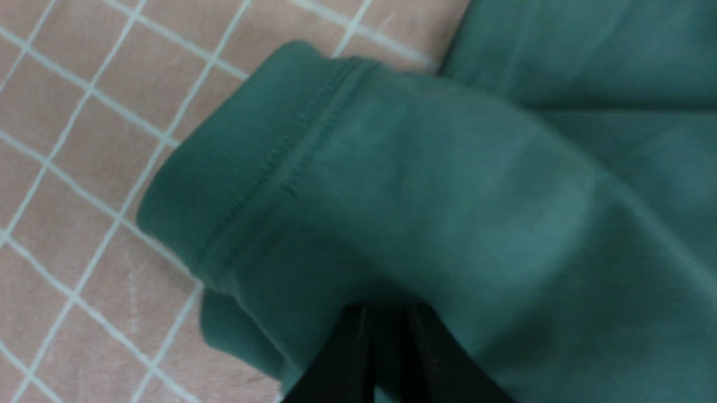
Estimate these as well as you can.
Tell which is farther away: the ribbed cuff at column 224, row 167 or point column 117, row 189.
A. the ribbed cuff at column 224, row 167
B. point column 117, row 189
B. point column 117, row 189
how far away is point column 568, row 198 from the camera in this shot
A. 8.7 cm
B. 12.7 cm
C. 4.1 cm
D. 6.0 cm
B. 12.7 cm
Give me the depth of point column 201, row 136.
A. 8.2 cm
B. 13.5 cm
B. 13.5 cm
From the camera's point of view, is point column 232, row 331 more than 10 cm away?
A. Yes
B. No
A. Yes
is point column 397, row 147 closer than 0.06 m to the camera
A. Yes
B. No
B. No
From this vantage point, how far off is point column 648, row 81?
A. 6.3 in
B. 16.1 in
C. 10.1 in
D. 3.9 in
A. 6.3 in
